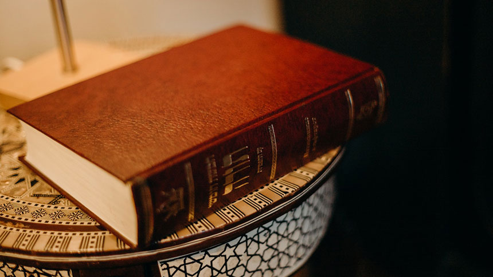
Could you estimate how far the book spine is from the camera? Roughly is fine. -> It's 520 mm away.
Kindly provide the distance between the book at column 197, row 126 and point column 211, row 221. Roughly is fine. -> Around 74 mm, point to point.
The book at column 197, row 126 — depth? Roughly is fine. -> About 514 mm.
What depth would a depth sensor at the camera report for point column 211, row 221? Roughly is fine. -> Its depth is about 510 mm.
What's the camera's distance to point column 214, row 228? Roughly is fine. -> About 503 mm.
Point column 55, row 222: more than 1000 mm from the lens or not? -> No.
